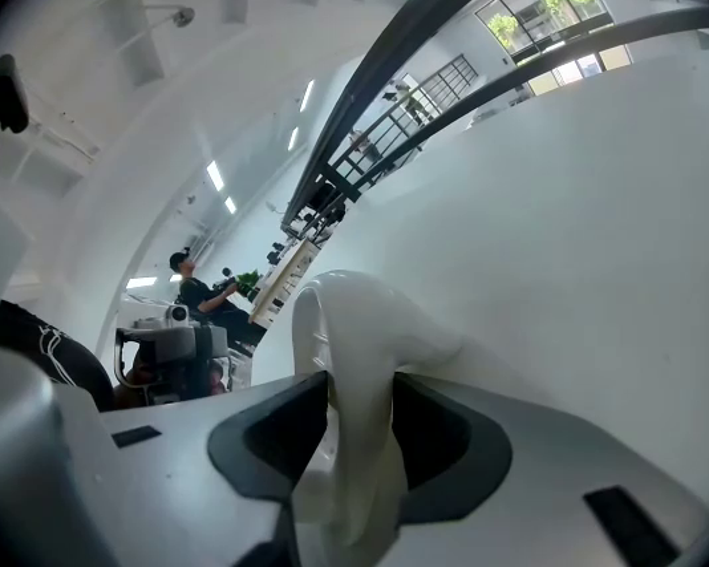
Query: Now find how far the spot at pixel (397, 126) is from the spot at pixel (348, 405). Use centimeters. Leave out the unit.
Result: 449.2
Query: Please give distance of the spot at pixel (365, 409) from the spot at pixel (507, 133). Use centimeters. Leave out the unit.
Result: 34.8
Query: Quick check: how far is the spot at pixel (485, 161) from the spot at pixel (461, 307), in centimeters? Leave out the unit.
Result: 20.7
Query: How much extra distance from the camera does the spot at pixel (485, 161) have compared with the spot at pixel (485, 282), in centimeters? Leave out the unit.
Result: 7.9
Query: Hey, which is nearer the camera, the spot at pixel (507, 133) or the spot at pixel (461, 307)?
Result: spot at pixel (461, 307)
Query: Say the depth of the spot at pixel (365, 409). Use centimeters. Leave out the unit.
Result: 9.2
